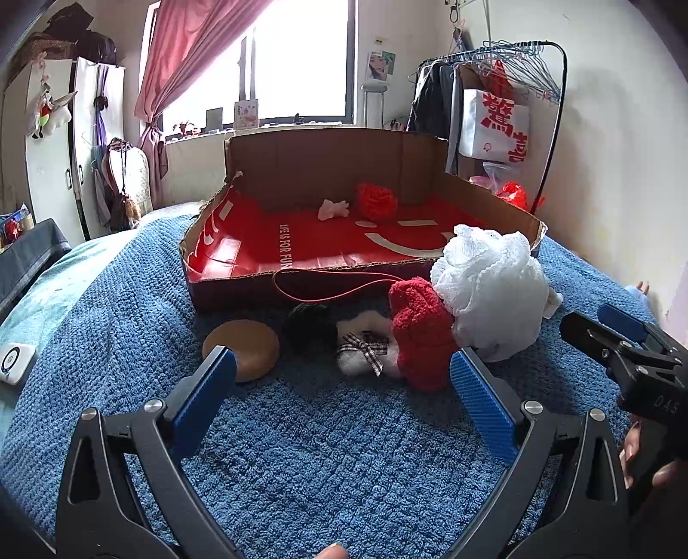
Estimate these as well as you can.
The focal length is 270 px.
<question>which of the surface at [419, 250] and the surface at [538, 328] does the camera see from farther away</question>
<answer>surface at [419, 250]</answer>
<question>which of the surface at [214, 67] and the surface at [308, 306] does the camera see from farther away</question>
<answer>surface at [214, 67]</answer>
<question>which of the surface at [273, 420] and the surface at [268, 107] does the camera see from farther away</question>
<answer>surface at [268, 107]</answer>
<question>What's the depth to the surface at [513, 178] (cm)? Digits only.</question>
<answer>90.1</answer>
